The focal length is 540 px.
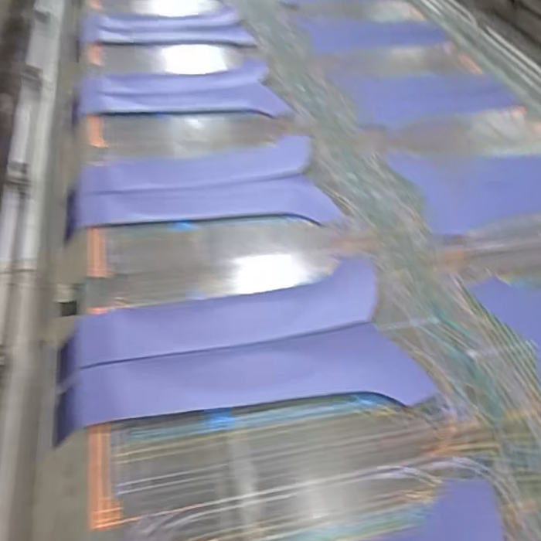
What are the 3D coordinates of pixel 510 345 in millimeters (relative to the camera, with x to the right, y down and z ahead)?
(375, 118, 847)

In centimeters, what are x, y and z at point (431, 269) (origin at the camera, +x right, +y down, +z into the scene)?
(28.4, -0.2, 95.6)

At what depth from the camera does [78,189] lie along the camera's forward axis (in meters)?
1.051

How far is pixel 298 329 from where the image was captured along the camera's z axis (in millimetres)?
823

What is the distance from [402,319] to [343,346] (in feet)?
0.394

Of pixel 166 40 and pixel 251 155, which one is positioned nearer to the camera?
pixel 251 155

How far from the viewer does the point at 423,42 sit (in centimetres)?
176.3

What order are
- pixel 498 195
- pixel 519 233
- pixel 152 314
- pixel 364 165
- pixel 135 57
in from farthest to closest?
pixel 135 57
pixel 498 195
pixel 364 165
pixel 519 233
pixel 152 314

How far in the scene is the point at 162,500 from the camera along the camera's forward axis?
2.074ft

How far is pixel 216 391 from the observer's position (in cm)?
75.1

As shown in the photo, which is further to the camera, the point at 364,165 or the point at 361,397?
the point at 364,165

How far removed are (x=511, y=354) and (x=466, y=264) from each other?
0.197 metres

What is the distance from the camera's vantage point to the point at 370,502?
25.61 inches

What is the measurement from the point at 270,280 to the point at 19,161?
507mm

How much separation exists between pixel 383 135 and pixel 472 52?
27.36 inches

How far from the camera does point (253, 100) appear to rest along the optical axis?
132.3cm

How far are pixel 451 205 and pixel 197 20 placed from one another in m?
0.986

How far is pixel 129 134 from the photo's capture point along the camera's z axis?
1.179 meters

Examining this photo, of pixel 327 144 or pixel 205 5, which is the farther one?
pixel 205 5

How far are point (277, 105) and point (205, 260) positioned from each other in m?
0.601

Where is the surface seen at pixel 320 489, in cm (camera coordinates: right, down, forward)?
(6.1, 26.6, 65.9)

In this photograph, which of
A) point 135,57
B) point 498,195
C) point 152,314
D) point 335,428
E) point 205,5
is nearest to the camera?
point 335,428

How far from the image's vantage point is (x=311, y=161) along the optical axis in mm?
1188
